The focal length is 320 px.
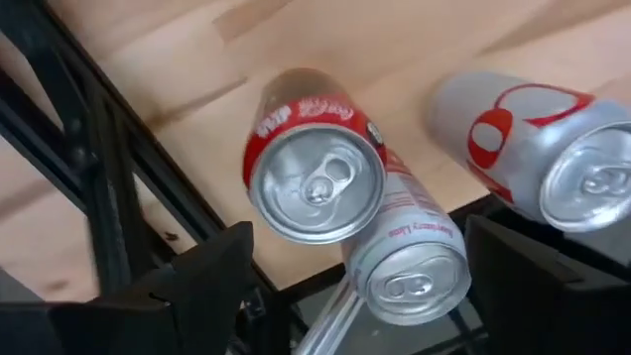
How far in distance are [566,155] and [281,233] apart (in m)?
0.129

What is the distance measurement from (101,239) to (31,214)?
0.435 feet

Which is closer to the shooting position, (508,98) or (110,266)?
(110,266)

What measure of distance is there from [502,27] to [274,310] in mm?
287

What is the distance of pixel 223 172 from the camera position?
24.8 centimetres

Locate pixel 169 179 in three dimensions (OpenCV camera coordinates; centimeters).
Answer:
(-9.9, 0.2, 21.8)

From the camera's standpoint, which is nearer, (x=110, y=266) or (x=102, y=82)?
(x=110, y=266)

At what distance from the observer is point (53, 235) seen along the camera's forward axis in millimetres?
245

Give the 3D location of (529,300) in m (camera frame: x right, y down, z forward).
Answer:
(0.049, 0.028, 0.072)

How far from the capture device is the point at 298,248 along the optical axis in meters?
0.288

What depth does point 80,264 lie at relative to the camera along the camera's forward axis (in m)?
0.259

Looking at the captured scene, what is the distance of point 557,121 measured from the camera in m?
0.143

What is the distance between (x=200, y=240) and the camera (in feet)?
0.802

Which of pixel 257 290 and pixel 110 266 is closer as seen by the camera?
pixel 110 266

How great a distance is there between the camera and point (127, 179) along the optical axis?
0.565ft

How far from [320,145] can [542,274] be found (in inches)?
3.02

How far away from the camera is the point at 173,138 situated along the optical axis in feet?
0.758
